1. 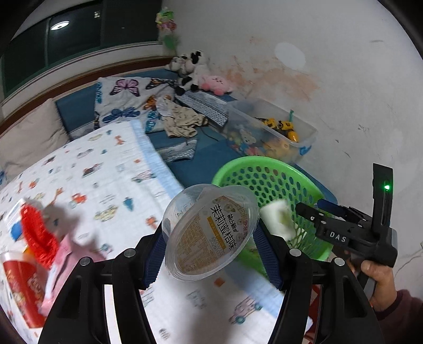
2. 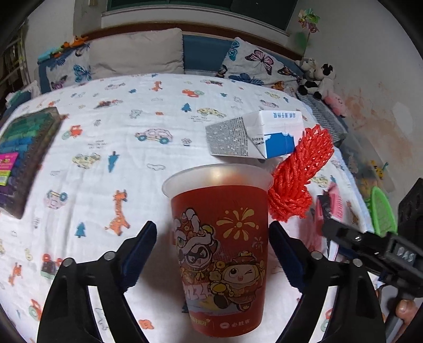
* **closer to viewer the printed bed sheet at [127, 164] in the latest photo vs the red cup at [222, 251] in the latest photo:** The red cup.
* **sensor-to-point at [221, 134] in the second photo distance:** 0.180 metres.
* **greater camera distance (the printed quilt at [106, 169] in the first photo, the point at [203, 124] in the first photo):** The point at [203, 124] in the first photo.
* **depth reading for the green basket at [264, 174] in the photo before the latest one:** 0.392 metres.
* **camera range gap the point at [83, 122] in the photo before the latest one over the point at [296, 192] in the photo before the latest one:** 0.454 metres.
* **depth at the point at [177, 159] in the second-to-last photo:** 0.793 metres.
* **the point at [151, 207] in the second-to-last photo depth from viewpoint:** 0.257 metres.
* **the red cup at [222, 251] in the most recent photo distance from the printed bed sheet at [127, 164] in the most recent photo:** 0.159 metres.
